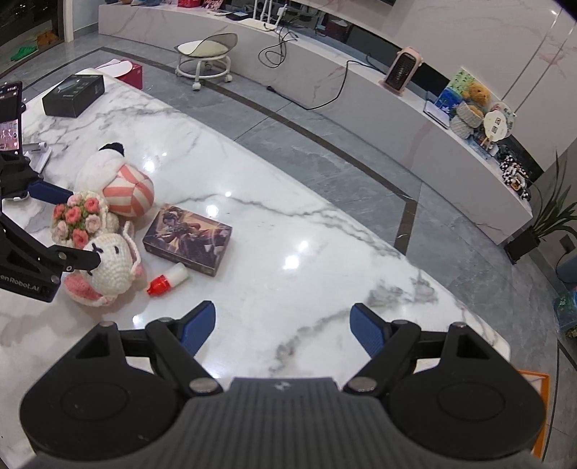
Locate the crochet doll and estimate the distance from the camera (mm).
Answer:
[108,267], 209 mm

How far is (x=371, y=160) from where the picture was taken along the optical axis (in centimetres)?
119.4

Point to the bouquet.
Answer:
[79, 217]

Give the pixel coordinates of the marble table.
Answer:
(325, 253)

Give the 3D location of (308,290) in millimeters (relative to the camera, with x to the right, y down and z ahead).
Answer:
(29, 55, 316)

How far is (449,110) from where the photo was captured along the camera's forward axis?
109.7 centimetres

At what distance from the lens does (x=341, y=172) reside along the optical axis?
1079 mm

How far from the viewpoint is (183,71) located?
1161 millimetres

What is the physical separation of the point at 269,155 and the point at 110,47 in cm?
168.0

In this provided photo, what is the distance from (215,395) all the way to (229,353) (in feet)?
0.733

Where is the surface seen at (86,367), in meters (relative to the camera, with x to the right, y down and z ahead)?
(-0.053, 0.033, 0.052)

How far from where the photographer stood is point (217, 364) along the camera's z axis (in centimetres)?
24.6

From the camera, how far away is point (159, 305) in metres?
0.258

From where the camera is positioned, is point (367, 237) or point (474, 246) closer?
point (367, 237)

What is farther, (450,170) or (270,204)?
(450,170)

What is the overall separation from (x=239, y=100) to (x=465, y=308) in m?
1.246

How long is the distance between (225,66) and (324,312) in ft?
4.781

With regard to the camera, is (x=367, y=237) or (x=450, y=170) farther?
(x=450, y=170)

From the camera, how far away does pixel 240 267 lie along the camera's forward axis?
30.7 centimetres

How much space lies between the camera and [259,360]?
260 millimetres
